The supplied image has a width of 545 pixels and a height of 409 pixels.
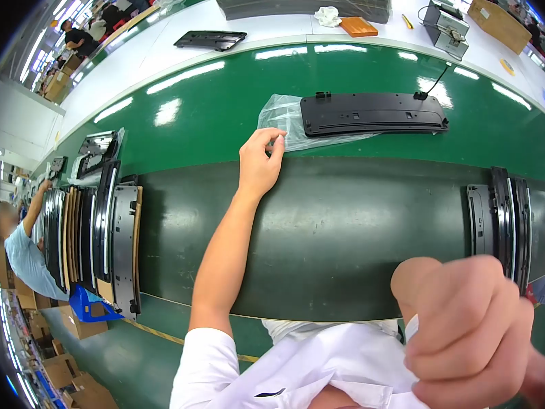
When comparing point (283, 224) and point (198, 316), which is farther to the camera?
point (283, 224)

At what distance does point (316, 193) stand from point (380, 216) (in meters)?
0.14

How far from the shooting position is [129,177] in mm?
501

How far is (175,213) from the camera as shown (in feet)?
1.54

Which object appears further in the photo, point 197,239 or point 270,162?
point 197,239

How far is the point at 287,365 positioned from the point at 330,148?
41.9cm

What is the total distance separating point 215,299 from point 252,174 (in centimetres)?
22.8

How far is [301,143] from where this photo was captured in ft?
1.41

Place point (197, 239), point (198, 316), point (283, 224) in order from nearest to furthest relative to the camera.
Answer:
point (198, 316) < point (283, 224) < point (197, 239)

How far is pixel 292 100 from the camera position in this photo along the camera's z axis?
0.46 m

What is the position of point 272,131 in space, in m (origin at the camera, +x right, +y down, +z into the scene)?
(-0.001, -0.139, 0.382)

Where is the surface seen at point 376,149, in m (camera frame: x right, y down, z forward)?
(0.221, -0.121, 0.400)

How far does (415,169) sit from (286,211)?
28.8 cm

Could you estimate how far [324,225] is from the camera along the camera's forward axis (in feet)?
1.28

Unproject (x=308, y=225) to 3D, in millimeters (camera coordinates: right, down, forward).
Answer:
(69, 40, 397)

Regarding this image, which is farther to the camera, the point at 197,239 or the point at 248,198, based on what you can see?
the point at 197,239

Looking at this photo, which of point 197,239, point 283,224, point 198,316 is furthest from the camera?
point 197,239

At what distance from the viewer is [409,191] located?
357mm

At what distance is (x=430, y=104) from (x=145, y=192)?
0.77 m

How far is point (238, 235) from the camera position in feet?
1.20

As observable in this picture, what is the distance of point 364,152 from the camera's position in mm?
406

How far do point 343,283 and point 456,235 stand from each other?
279mm

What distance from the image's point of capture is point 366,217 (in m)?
0.37
